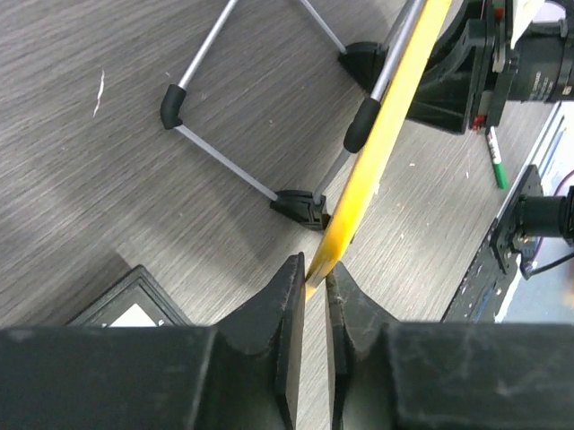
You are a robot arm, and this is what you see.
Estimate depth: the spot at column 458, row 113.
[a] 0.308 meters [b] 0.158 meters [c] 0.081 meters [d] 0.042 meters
[a] 0.308 meters

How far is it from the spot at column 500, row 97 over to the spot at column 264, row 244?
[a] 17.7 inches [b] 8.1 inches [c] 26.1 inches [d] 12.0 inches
[b] 8.1 inches

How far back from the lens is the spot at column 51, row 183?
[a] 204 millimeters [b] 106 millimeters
[a] 204 millimeters

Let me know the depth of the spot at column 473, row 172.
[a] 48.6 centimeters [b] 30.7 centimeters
[a] 48.6 centimeters

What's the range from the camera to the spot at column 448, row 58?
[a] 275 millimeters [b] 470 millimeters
[a] 275 millimeters

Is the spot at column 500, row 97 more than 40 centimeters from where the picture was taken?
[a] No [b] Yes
[a] No

